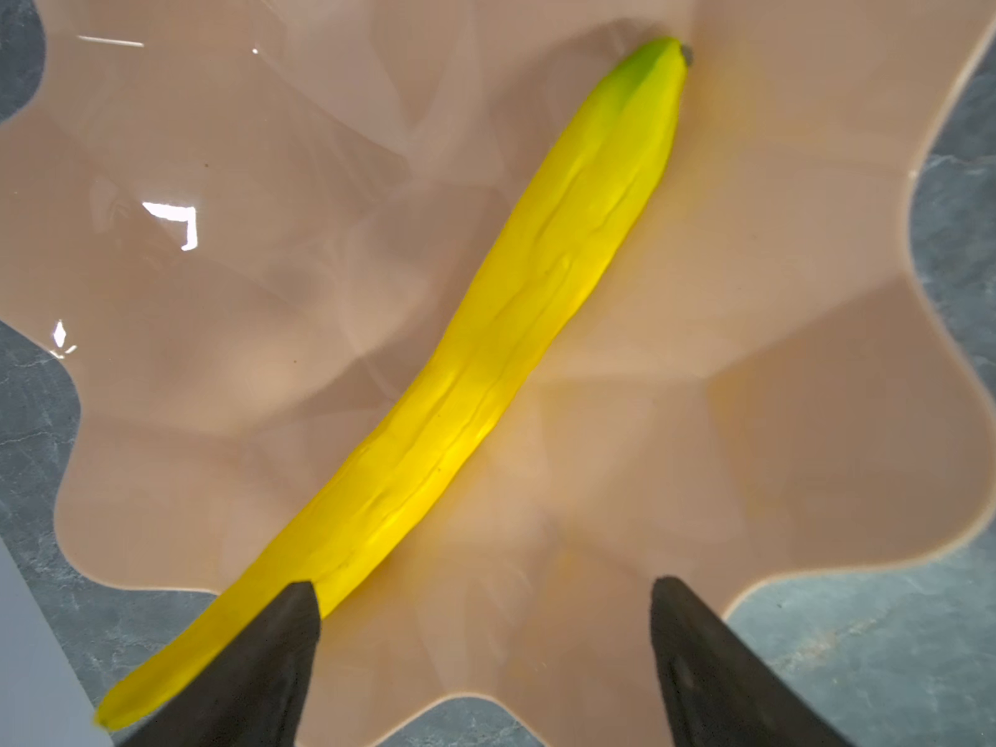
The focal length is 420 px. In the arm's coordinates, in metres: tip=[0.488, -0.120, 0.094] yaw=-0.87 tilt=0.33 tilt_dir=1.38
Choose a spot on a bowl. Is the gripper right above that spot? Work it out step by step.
Bowl: at (776, 421)
Where the gripper would land: (506, 475)
Gap right in the image ≈ 0.073 m
Gap up in the image ≈ 0.034 m
Image right, in the arm's axes = (cos(yaw), sin(yaw)) = (cos(-0.87), sin(-0.87)) = (0.645, -0.764)
Image up, in the arm's axes = (-sin(yaw), cos(yaw)) = (0.764, 0.645)
Move = gap right × image right + gap up × image up = 0.073 × (0.645, -0.764) + 0.034 × (0.764, 0.645) = (0.073, -0.034) m
Goal = tip + move = (0.488, -0.120) + (0.073, -0.034) = (0.561, -0.154) m
Length of the move = √(0.073² + (-0.034)²) = 0.081 m
Lined up (within 0.02 m)? 0.081 ≥ 0.02, so no
